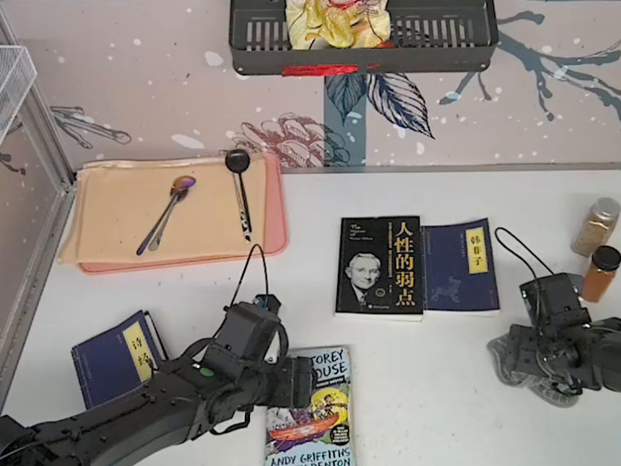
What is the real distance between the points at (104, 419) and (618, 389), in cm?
51.0
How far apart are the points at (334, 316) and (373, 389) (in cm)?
14.1
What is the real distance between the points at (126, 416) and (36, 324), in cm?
56.7
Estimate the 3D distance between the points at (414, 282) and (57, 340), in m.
0.60
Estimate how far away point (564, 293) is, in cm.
75.6
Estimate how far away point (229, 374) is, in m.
0.69
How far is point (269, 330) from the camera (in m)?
0.72
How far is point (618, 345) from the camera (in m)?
0.62
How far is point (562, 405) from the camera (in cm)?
91.2
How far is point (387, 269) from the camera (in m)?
1.05
